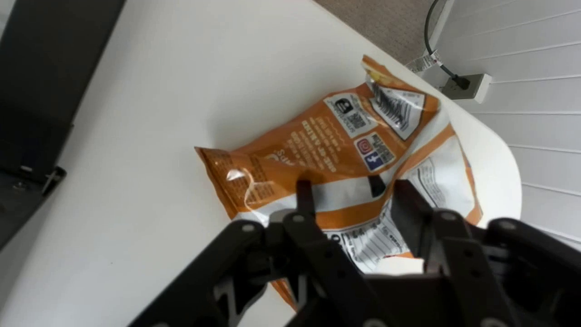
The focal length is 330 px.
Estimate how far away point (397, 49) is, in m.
1.129
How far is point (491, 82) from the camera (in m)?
0.907
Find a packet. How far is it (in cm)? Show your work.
Position in the image: (295, 152)
Edge pixels: (308, 108), (389, 257)
Size in the image = √((389 - 308)² + (257 - 108)²) = 170 px
Real size ≈ 9.2 cm
Distance from the camera = focal length · real size / size in the image = 330 · 9.2 / 170 = 17.9 cm
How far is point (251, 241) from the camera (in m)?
0.110
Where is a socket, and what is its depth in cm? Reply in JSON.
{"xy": [465, 88], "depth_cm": 93.7}
